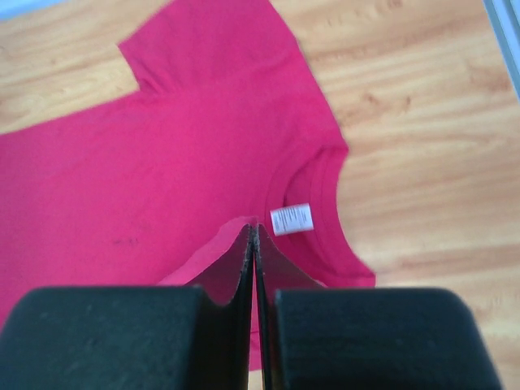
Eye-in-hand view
Operator: Is the part of the cloth at (x=118, y=188) lost if only the left half of the frame is kept?
Robot: no
Operator: Which side of the photo is the cloth at (x=118, y=188) on, right or left?
Robot: left
